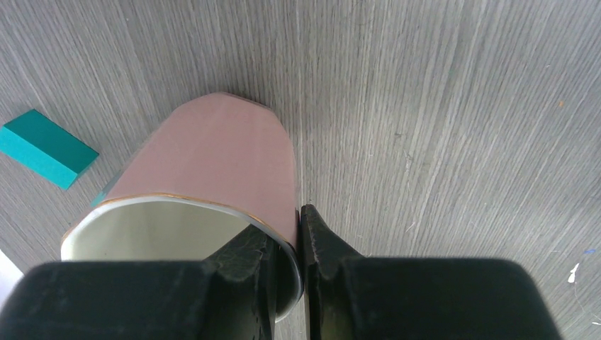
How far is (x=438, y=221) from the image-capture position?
23.4 centimetres

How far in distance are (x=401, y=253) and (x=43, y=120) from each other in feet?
0.956

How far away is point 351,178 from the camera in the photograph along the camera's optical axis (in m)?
0.218

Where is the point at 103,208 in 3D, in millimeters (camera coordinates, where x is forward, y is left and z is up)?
(90, 57, -10)

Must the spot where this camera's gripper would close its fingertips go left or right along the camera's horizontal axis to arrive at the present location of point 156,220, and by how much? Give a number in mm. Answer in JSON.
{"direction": "left", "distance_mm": 63}

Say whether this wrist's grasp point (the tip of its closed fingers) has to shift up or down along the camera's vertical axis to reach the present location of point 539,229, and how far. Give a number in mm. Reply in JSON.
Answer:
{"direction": "down", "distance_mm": 24}

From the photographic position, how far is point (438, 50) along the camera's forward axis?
0.527ft

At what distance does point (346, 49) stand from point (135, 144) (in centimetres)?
16.1

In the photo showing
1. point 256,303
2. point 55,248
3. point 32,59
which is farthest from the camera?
point 55,248

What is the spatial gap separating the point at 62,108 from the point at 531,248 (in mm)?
366

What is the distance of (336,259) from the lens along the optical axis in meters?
0.082

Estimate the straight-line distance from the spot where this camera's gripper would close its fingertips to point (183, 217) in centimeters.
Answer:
5.4

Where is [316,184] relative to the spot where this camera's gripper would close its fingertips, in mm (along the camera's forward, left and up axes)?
(75, -17, 10)

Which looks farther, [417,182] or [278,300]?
[417,182]

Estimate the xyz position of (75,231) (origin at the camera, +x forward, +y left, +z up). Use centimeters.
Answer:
(9.5, 6.9, -1.8)

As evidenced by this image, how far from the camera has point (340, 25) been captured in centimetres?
15.9

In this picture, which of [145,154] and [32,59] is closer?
[145,154]

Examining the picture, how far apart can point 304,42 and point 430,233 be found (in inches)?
6.84

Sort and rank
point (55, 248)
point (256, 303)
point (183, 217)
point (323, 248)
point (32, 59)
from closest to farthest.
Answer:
1. point (256, 303)
2. point (323, 248)
3. point (183, 217)
4. point (32, 59)
5. point (55, 248)

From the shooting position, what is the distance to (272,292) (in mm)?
99

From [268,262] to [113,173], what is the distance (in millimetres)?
211

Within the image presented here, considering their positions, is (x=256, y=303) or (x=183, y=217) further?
(x=183, y=217)

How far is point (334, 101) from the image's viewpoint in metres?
0.185

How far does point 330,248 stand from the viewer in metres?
0.090

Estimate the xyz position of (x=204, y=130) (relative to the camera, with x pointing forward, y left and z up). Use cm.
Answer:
(12.3, 3.7, 1.7)

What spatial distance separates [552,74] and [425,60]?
0.067 metres

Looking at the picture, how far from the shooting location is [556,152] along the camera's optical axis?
189 mm
